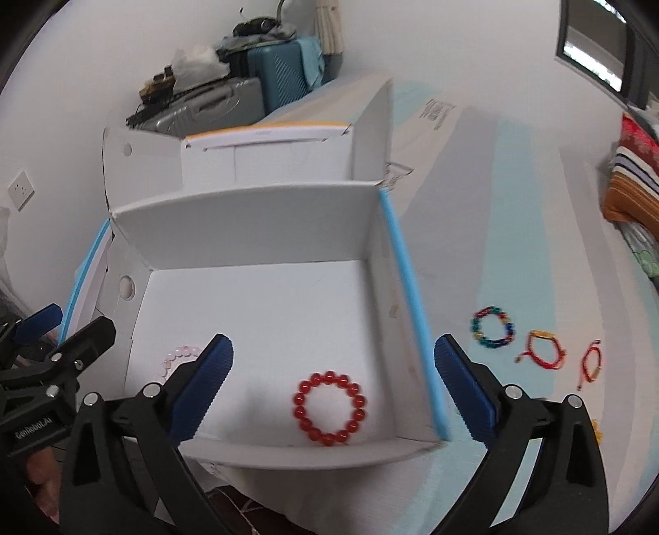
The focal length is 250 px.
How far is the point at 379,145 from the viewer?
0.250 metres

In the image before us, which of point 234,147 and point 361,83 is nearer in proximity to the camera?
point 234,147

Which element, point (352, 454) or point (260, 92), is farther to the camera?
point (260, 92)

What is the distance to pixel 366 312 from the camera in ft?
0.932

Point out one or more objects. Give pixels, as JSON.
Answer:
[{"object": "red bead bracelet", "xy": [330, 408]}, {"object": "pink bracelet", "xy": [178, 359]}, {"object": "multicoloured bead bracelet", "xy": [492, 327]}]

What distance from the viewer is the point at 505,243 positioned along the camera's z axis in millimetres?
368

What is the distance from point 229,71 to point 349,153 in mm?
602

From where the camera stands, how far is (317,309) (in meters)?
0.287

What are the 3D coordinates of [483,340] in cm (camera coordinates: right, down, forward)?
(17.8, 8.7, 26.0)

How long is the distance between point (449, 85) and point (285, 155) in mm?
905

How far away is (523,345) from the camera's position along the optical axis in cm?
25.1

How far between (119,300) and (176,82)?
705mm

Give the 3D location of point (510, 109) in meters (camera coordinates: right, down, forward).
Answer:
(0.741, -0.673, 0.721)

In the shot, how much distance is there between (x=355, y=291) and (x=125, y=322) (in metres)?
0.306

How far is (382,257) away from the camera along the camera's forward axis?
9.64 inches

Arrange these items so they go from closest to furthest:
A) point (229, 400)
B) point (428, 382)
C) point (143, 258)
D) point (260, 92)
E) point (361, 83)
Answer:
point (428, 382) < point (229, 400) < point (143, 258) < point (260, 92) < point (361, 83)

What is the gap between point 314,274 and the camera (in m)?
0.315

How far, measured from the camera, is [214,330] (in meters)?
0.266
